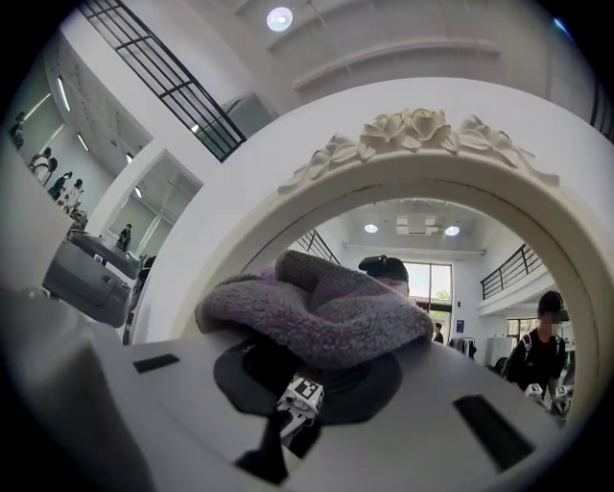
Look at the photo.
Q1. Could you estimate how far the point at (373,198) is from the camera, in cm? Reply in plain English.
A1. Measured from the camera, the point at (373,198) is 16.9 centimetres away.

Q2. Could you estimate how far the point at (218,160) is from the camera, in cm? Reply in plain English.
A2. Measured from the camera, the point at (218,160) is 185.5 centimetres away.

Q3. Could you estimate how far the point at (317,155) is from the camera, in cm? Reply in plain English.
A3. Measured from the camera, the point at (317,155) is 16.2 centimetres away.

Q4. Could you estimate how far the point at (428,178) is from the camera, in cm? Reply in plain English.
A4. Measured from the camera, the point at (428,178) is 12.1 centimetres away.

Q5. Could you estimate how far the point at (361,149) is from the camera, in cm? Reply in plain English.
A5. Measured from the camera, the point at (361,149) is 14.0 centimetres away.

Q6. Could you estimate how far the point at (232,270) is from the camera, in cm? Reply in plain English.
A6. Measured from the camera, the point at (232,270) is 18.3 centimetres away.

